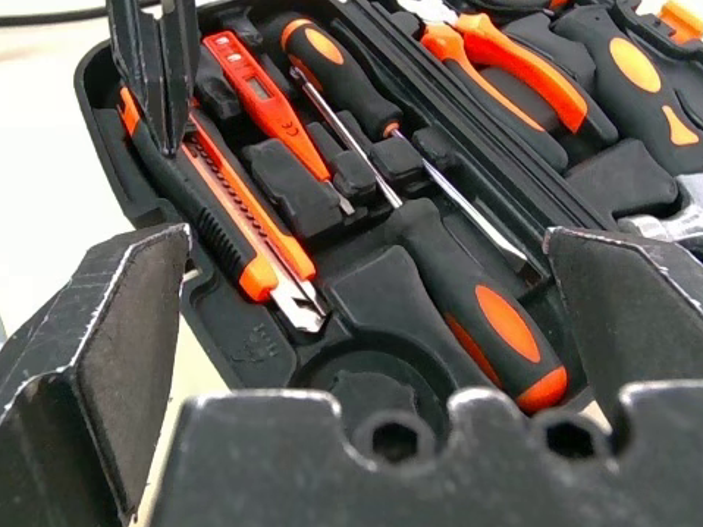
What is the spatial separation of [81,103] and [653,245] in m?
0.235

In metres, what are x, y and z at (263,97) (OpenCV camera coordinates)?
(-0.040, -0.076, 0.261)

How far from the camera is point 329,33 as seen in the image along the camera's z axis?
0.297 meters

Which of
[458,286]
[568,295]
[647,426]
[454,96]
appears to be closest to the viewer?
[647,426]

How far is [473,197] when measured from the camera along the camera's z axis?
0.814ft

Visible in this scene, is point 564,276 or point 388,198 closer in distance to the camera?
point 564,276

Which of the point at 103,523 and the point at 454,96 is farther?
the point at 454,96

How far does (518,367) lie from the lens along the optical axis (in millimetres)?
202

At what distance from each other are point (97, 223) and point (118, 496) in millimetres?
199

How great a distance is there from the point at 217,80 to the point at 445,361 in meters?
0.163

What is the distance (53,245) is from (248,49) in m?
0.129

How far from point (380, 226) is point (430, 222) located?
0.077 ft

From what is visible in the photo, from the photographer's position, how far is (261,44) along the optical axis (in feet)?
0.936

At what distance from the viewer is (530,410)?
200 millimetres

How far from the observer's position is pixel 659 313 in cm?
7.2

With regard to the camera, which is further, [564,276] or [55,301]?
[564,276]

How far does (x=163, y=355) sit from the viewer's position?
0.086 meters

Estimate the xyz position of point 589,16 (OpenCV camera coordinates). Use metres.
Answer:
(0.126, -0.130, 0.302)

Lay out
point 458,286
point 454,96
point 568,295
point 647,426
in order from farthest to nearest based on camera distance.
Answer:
point 454,96 → point 458,286 → point 568,295 → point 647,426

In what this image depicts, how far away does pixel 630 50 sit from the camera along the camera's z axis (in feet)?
0.934

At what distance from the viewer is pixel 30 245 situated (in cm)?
23.5

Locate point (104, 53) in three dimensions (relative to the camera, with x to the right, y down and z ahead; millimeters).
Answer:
(-115, -98, 260)

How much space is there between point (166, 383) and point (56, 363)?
1.17 inches
